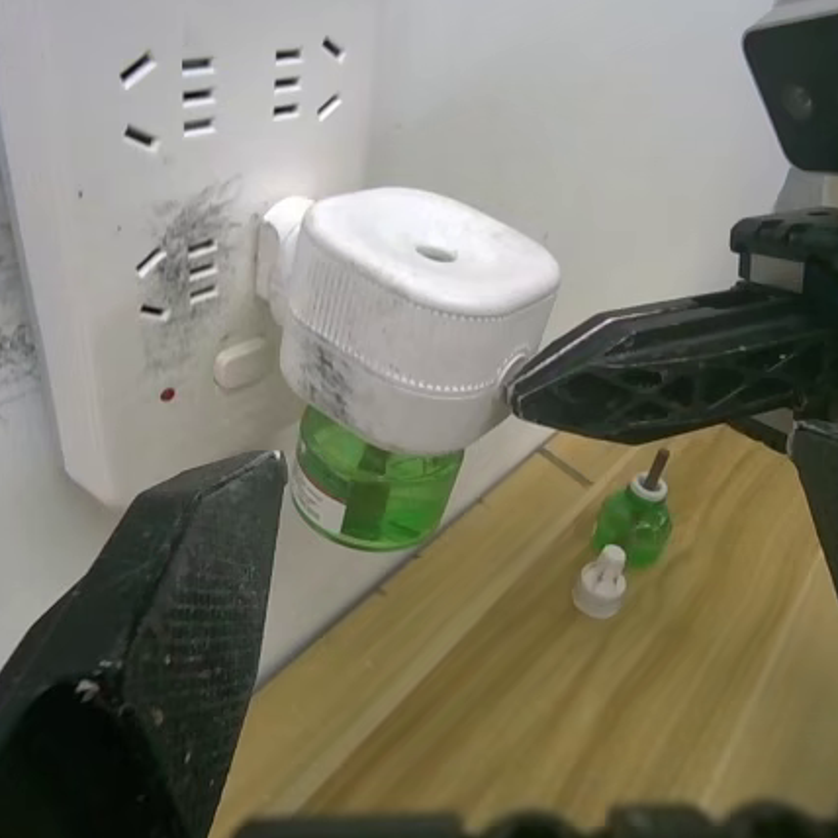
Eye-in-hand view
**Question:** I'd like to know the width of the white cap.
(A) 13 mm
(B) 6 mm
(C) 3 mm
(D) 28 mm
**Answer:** D

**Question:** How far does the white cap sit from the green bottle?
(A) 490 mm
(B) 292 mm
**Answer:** B

